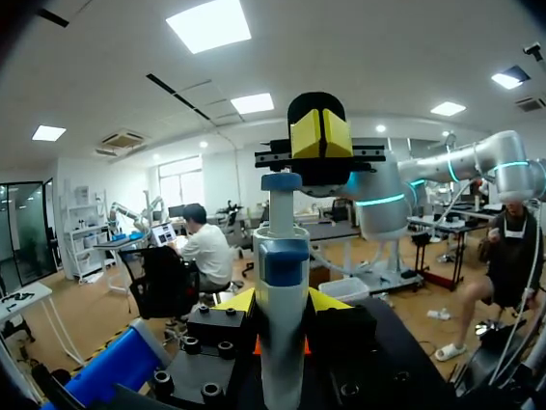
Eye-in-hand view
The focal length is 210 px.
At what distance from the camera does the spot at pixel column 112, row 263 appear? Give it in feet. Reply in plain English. I'd say 12.1 ft.
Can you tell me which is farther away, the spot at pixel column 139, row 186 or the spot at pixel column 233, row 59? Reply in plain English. The spot at pixel column 139, row 186 is further away.
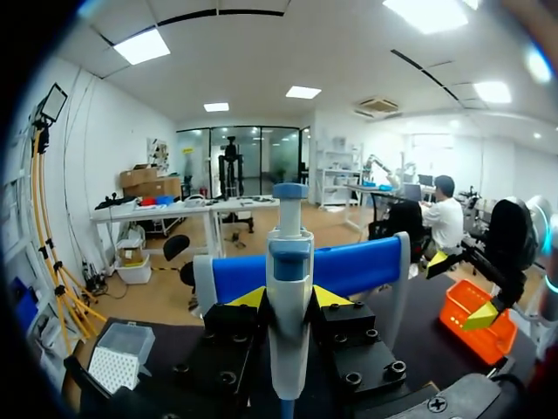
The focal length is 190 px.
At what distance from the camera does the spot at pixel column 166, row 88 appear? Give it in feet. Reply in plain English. I'd say 7.0 ft.
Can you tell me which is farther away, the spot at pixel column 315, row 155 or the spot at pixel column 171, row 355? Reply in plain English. The spot at pixel column 315, row 155 is further away.
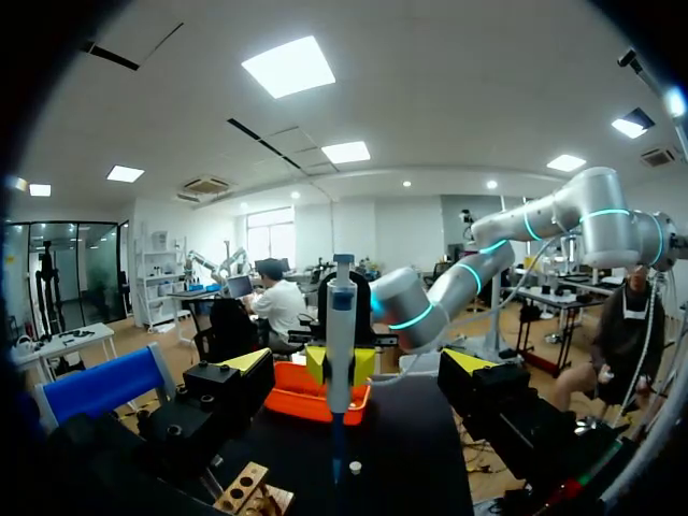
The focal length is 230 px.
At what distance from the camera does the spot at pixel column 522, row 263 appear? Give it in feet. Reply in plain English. I'd say 14.1 ft.
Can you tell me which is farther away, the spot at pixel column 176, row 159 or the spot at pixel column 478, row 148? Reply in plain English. The spot at pixel column 478, row 148 is further away.
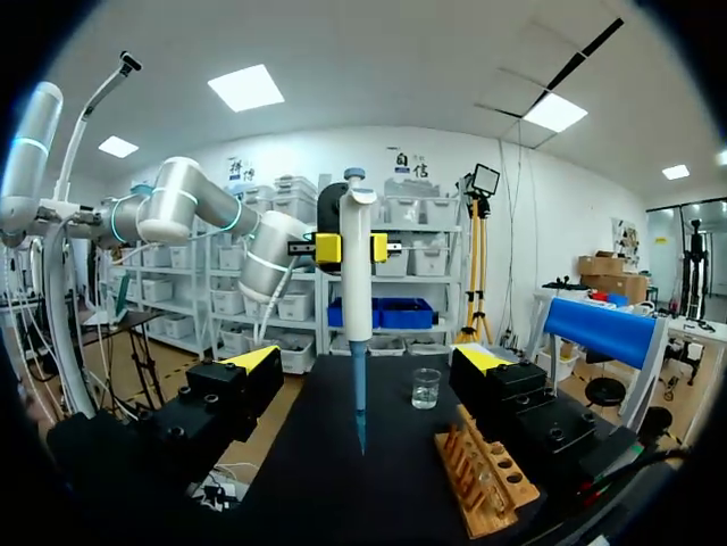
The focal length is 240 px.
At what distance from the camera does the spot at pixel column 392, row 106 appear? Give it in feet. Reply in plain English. I'd say 6.7 ft.
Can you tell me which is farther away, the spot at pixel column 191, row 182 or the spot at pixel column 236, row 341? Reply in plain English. The spot at pixel column 236, row 341 is further away.
